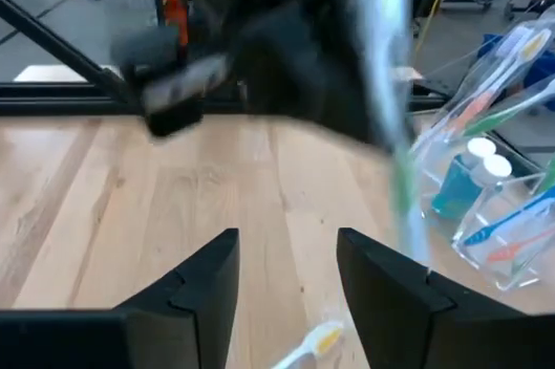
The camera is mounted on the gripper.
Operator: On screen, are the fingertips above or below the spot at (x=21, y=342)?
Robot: Above.
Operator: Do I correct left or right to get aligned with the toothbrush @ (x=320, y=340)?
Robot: right
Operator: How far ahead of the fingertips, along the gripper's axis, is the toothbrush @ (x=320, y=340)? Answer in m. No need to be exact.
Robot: About 0.10 m.
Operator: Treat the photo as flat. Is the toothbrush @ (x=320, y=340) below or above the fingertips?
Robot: Below.
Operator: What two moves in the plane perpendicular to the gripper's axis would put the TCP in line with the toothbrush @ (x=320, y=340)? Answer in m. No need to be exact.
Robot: Right 0.04 m, then down 0.14 m.
